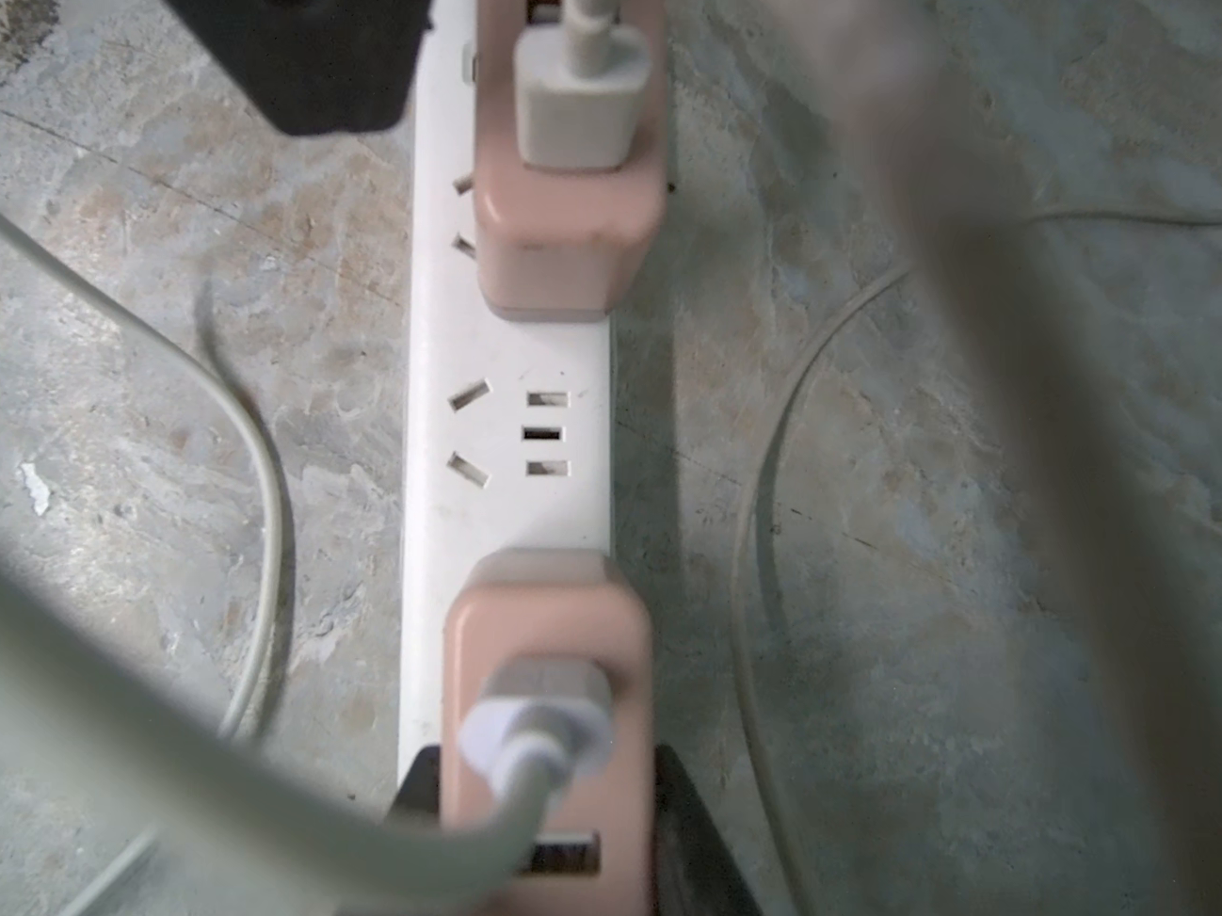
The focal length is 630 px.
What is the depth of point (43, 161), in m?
0.151
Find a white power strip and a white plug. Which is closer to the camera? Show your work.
White power strip: pixel (507, 418), depth ≈ 11.2 cm
White plug: pixel (570, 728), depth ≈ 7.2 cm
Depths: 7.2 < 11.2
Closer to the camera: white plug
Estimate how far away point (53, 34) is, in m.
0.153
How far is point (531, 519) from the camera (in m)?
0.109
